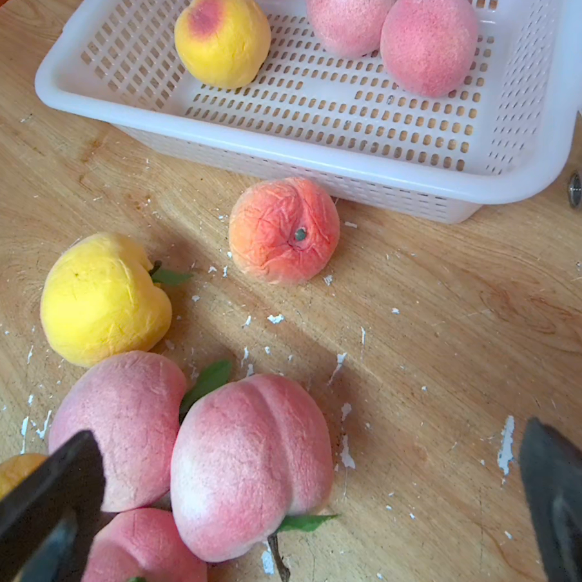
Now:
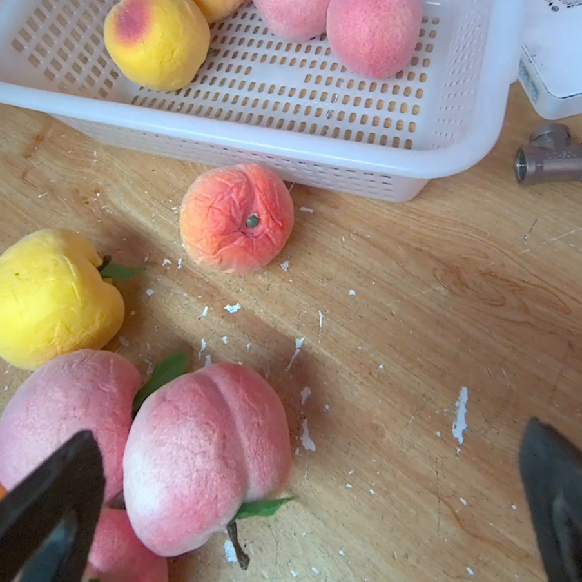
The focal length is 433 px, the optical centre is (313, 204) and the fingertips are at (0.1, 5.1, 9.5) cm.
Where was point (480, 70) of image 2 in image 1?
[545, 95]
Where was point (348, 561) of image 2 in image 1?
out of view
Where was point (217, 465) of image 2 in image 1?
[263, 475]
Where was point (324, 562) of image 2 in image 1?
out of view
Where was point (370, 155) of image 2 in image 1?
[424, 176]
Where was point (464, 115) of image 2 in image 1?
[524, 139]
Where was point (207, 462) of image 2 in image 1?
[253, 472]
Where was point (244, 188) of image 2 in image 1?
[293, 202]
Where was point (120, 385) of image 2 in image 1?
[169, 389]
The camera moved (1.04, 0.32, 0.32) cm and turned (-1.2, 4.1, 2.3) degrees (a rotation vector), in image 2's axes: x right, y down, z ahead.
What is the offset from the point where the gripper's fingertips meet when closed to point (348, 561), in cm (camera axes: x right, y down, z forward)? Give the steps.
Same point in image 1: out of view, so can't triangulate
Depth by eye: about 22.5 cm
Right of the camera: about 1.8 cm
Down from the camera: about 17.3 cm
From the fingertips = (right, down, depth) - fingertips = (1.8, 17.3, 22.5) - (0.1, 5.1, 9.5) = (1.7, 12.2, 13.0) cm
Would closing now pinch that exact spot? no
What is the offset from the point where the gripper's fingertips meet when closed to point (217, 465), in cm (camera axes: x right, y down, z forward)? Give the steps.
Same point in image 1: (263, 475)
Lens distortion: small
Corrected for the turn = (263, 475) rotated by (1.2, -4.1, -2.3) degrees = (243, 468)
Parallax in x = 243 - 217 = 26 px
Pixels from centre = 243 - 313 = -70 px
Depth = (focal length * move right - pixels from centre * move ahead) / parallax = (433 * 1.04 - (-70) * 0.32) / 26 = (450.32 - (-22.4)) / 26 = 472.72 / 26 = 18.2 cm
Right of the camera: about -4.0 cm
Down from the camera: about 10.2 cm
From the fingertips = (right, down, depth) - fingertips = (-4.0, 10.2, 18.2) - (0.1, 5.1, 9.5) = (-4.1, 5.1, 8.7) cm
Would closing now pinch that exact spot? no
